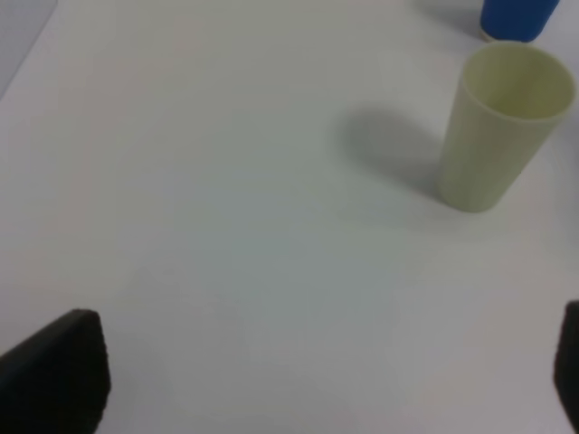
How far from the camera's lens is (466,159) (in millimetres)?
367

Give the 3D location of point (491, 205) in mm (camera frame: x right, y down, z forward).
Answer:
(146, -11, 410)

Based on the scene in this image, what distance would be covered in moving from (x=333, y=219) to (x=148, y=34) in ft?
0.911

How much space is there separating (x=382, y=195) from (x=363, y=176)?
2.3 cm

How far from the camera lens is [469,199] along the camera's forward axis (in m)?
0.400

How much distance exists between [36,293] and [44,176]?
0.341 ft

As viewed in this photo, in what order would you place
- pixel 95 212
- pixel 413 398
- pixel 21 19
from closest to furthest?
pixel 413 398 → pixel 95 212 → pixel 21 19

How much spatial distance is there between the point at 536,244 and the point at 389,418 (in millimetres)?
175

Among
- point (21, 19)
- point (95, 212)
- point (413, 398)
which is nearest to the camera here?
point (413, 398)

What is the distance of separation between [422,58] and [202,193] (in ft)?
0.852

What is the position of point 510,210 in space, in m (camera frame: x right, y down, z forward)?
(0.164, -0.008, 0.418)

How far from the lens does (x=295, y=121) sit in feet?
1.537

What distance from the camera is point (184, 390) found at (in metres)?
0.321

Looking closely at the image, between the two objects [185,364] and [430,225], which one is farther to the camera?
[430,225]

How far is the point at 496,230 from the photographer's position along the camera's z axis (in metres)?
0.407

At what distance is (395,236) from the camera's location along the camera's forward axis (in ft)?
1.309

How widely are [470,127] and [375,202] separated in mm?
98

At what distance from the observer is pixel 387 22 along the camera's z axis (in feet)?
1.851

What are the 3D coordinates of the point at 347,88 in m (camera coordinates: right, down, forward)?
(0.048, -0.120, 0.497)

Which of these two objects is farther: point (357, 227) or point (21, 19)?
point (21, 19)

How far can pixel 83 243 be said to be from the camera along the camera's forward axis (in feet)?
1.252

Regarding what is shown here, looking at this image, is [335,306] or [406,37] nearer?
[335,306]

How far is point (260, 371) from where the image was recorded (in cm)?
33.1
